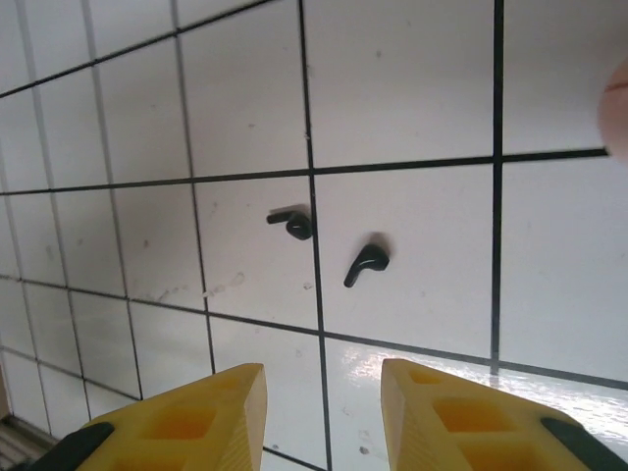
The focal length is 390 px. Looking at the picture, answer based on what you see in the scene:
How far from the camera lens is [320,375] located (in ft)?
0.818

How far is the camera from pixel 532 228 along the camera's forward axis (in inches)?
6.86

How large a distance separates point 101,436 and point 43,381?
51.6cm

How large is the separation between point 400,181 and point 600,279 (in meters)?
0.098

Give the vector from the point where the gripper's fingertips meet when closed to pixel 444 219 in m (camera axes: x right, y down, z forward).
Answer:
(0.063, -0.045, 0.100)

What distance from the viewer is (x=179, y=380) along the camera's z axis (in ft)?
1.069

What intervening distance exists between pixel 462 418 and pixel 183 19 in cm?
28.5

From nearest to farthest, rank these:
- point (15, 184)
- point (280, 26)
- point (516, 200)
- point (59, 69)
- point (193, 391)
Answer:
point (193, 391) < point (516, 200) < point (280, 26) < point (59, 69) < point (15, 184)

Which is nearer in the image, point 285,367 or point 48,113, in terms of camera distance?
point 285,367

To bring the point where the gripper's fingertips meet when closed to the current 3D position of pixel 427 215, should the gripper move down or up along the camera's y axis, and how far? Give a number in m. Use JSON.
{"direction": "up", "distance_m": 0.047}

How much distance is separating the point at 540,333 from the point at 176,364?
272 mm

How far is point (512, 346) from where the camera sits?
0.187m

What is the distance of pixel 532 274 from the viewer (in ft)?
0.582

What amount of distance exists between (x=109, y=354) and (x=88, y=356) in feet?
0.133

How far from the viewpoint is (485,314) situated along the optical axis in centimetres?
19.1

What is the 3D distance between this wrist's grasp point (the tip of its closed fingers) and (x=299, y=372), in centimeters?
17.4

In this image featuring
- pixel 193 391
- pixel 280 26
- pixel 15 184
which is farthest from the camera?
pixel 15 184

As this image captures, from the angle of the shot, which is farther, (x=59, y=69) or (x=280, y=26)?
(x=59, y=69)

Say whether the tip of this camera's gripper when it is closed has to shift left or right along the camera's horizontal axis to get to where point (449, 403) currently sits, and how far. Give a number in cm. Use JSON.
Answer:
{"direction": "right", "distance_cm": 2.2}

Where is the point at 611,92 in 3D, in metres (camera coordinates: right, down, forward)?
(0.109, -0.054, 0.141)

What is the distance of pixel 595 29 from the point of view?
0.498 feet

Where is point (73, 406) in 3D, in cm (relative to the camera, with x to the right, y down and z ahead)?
(-27.3, 18.9, 43.5)

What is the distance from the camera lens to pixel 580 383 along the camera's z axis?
175 millimetres

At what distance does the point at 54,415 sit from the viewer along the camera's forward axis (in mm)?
464

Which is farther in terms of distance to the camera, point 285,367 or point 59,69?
point 59,69

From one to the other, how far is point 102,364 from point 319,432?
0.252m

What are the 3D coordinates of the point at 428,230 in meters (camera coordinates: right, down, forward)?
(0.059, -0.005, 0.198)
